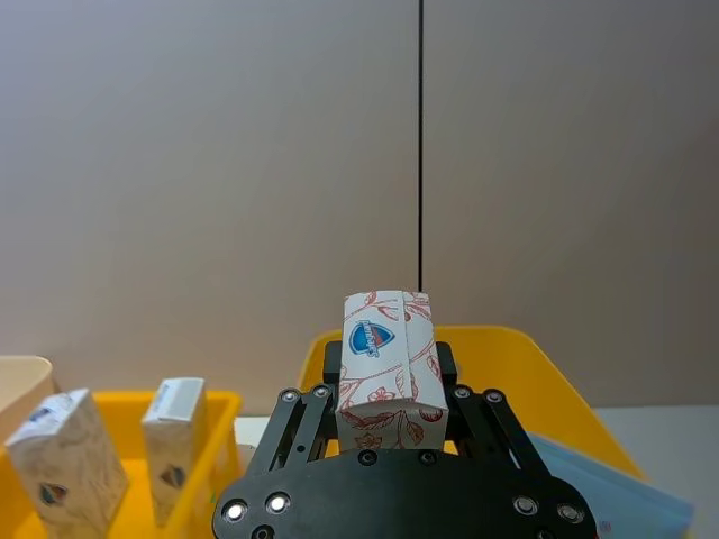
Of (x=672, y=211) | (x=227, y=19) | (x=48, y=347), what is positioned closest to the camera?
(x=227, y=19)

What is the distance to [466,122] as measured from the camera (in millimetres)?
407

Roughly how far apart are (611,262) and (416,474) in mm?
410

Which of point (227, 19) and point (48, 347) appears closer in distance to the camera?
point (227, 19)

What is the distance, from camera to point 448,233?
43.7 cm

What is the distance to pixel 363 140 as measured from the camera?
1.354ft

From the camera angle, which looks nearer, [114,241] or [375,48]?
[375,48]

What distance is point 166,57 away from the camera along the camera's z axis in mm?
392

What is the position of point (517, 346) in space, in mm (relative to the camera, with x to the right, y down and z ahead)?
(147, 72, 416)

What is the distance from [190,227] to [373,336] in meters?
0.335

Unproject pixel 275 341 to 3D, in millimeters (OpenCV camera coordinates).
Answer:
(-92, 77, 473)

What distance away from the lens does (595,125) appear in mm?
404

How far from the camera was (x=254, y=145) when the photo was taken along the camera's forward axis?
0.414m

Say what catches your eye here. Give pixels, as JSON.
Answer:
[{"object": "pale-blue tube", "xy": [613, 495]}]

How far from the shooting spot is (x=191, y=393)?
35.7 cm

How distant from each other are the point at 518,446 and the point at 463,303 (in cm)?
33.1

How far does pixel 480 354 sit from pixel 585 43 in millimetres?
298

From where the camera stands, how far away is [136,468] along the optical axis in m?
0.414
